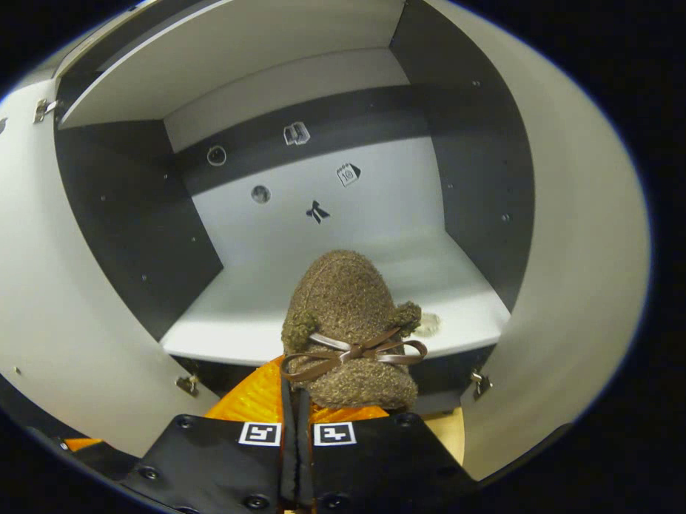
- the brown fuzzy slipper at [349, 321] camera distance: 5.0 inches
- point [361, 126] camera depth: 14.2 inches
- Distance (the brown fuzzy slipper at [349, 321], point [388, 398]): 2.1 inches
